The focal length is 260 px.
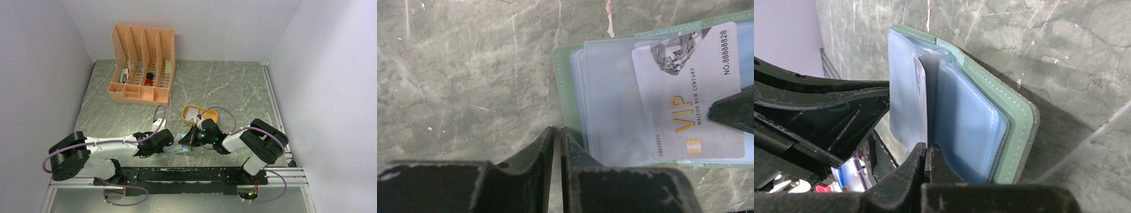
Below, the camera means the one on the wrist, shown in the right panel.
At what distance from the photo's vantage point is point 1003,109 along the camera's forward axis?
10.8 cm

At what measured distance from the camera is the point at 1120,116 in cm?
8.2

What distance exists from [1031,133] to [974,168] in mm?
34

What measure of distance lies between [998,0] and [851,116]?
0.483 ft

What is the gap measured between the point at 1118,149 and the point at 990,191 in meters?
0.073

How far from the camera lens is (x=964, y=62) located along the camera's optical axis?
0.442 feet

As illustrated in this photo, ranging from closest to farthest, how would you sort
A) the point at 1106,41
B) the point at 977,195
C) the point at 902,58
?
the point at 977,195
the point at 1106,41
the point at 902,58

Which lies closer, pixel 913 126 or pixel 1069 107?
pixel 1069 107

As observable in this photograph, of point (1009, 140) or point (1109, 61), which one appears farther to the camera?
point (1009, 140)

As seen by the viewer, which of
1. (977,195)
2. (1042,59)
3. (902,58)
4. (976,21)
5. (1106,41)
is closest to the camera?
(977,195)

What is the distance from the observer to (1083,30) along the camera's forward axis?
0.087 meters

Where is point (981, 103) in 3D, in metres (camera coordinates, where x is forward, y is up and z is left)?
(0.114, 0.001, -0.017)

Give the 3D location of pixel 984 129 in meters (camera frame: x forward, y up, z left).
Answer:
(0.113, -0.010, -0.019)

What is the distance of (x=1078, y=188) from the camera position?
100 mm

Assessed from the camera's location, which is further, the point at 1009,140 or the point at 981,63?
the point at 981,63

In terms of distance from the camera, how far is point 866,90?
20.9cm

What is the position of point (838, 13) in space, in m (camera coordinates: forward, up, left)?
(0.395, 0.143, 0.161)

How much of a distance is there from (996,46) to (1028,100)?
0.105ft

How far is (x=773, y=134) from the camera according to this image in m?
0.171

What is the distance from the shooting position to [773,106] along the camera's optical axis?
16.2cm

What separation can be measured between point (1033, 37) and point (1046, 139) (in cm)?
4.3

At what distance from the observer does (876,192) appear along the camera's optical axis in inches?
3.00

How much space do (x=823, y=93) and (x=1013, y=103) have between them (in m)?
0.156
